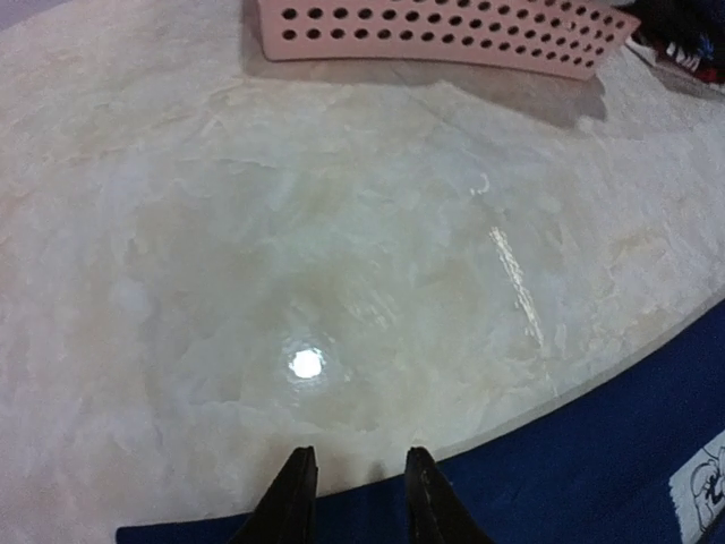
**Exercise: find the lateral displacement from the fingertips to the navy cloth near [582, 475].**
For the fingers to line up with the navy cloth near [582, 475], the hand should shift 107 millimetres right.

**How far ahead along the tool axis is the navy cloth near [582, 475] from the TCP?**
Measured along the approach axis, the fingertips are short of the navy cloth near [582, 475] by 28 millimetres.

